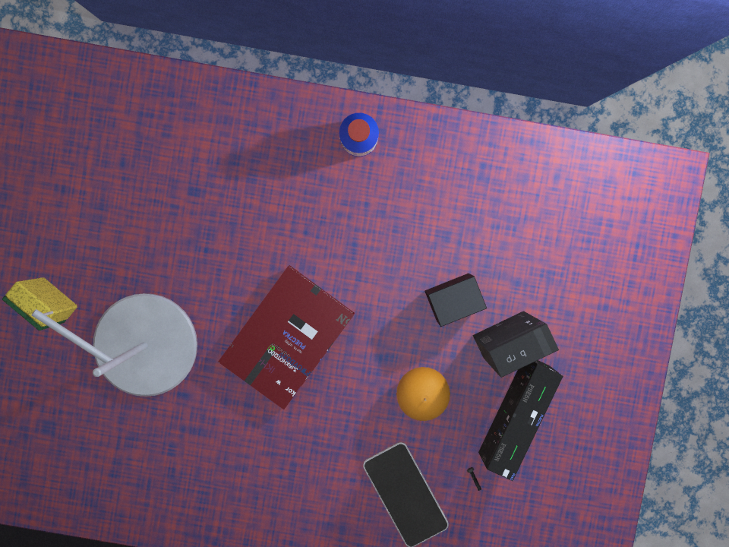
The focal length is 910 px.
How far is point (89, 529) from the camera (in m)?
1.384
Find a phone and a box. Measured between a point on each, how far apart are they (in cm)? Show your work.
Phone: at (405, 494), depth ≈ 137.4 cm
Box: at (515, 343), depth ≈ 119.4 cm
Gap across the image ≈ 27.9 cm
Depth gap = 137.4 - 119.4 = 18.0 cm
Distance = sqrt(gap across the image^2 + depth gap^2) = sqrt(27.9^2 + 18.0^2) = 33.2 cm
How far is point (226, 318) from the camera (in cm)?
136.6
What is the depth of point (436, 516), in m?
1.376
